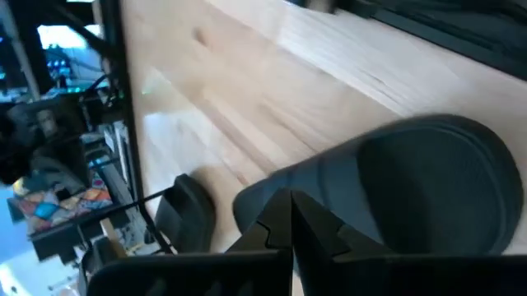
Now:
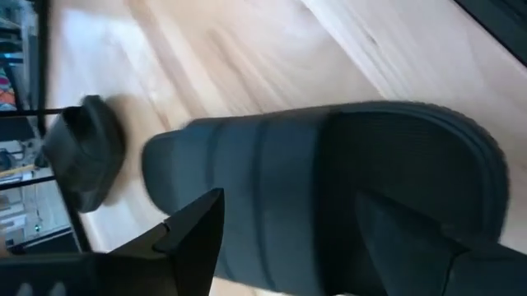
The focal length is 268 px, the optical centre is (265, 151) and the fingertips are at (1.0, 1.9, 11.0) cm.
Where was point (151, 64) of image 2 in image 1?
[219, 138]
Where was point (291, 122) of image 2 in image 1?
[339, 157]
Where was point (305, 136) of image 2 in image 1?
[351, 164]
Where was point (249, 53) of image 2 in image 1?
[292, 112]
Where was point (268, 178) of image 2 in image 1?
[337, 203]
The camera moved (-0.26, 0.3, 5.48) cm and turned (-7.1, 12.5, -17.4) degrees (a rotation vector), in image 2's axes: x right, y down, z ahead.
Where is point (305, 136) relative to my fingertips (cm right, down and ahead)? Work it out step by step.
Match in image 1: (351, 164)
Lens distortion: small, but the parallax is too slight for a reliable depth
Depth ≈ 11.7 cm
Right of the camera = (x − centre x) × depth / focal length = (305 − 265) × 11.7 / 268 = 1.7 cm
Down from the camera = (y − centre y) × depth / focal length = (136 − 151) × 11.7 / 268 = -0.7 cm
Offset = (right, down, depth) − fingertips = (1.7, -0.7, 11.7) − (1.0, 1.9, 11.0) = (0.7, -2.6, 0.7) cm
Between the fingers? no
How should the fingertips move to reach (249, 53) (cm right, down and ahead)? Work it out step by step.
Match in image 1: (292, 112)
Lens distortion: small
With the camera's turn undone = (292, 112) rotated by (7.1, -12.5, 17.4) degrees = (250, 79)
Disparity in y = 79 − 53 = 26 px
Pixels from centre = 79 − 151 = -72 px
Depth = (focal length × move down − pixels from centre × move ahead) / disparity = (268 × 0.3 − (-72) × 5.48) / 26 = (80.4 − (-394.56)) / 26 = 474.96 / 26 = 18.3 cm
Right of the camera = (x − centre x) × depth / focal length = (249 − 265) × 18.3 / 268 = -1.1 cm
Down from the camera = (y − centre y) × depth / focal length = (53 − 151) × 18.3 / 268 = -6.7 cm
Offset = (right, down, depth) − fingertips = (-1.1, -6.7, 18.3) − (1.0, 1.9, 11.0) = (-2.1, -8.6, 7.3) cm
Between the fingers? no
